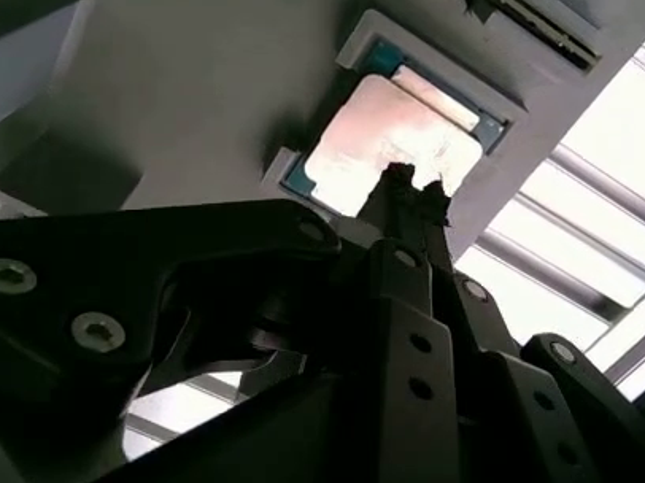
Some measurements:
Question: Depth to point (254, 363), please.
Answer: The depth is 11.1 cm.

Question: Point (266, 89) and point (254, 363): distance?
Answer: The distance is about 10.9 cm.

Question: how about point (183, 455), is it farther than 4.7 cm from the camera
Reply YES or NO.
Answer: YES

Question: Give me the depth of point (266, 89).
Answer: Depth: 19.6 cm.

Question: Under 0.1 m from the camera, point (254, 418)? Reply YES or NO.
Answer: YES

